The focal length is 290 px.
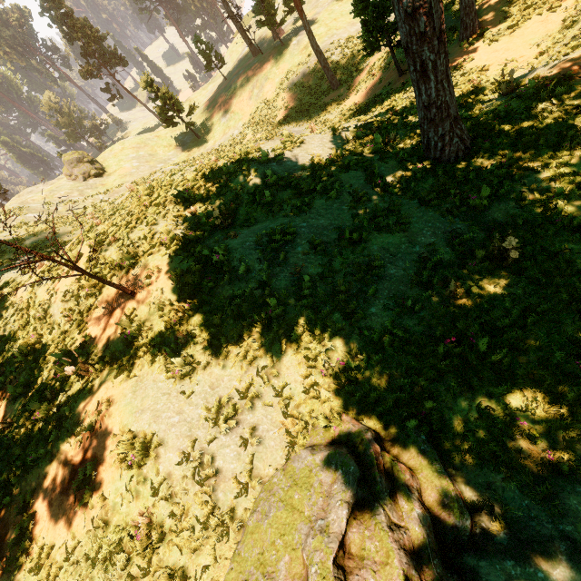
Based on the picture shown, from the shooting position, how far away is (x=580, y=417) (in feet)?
15.0

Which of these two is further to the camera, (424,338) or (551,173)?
(551,173)

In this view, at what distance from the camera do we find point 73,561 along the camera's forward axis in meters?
5.44

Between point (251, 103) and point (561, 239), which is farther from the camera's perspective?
point (251, 103)

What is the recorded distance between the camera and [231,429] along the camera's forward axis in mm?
6039

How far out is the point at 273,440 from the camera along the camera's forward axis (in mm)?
5852

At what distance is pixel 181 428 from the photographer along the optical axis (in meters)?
6.09

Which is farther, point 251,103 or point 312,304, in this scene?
point 251,103

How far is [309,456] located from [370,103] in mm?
20885

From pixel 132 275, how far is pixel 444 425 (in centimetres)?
951

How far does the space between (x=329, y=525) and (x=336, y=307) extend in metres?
3.99

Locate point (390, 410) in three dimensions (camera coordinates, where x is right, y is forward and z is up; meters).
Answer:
(1.90, 5.50, -2.28)

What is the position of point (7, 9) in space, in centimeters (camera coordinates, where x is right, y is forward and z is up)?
(-7471, 7675, 7423)

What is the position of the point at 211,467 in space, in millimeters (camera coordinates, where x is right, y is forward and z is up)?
(-1544, 5648, -3433)

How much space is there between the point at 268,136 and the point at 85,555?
1031 inches

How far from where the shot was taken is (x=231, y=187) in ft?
35.2

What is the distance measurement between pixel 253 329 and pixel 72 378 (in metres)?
5.78

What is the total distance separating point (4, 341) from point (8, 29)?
375 feet

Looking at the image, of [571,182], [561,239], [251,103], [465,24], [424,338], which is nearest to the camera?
[424,338]

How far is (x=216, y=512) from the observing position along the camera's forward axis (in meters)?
5.11

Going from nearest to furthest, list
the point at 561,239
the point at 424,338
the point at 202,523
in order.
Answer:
the point at 202,523, the point at 424,338, the point at 561,239

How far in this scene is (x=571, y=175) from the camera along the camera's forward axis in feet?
23.7

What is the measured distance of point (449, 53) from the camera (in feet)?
49.3
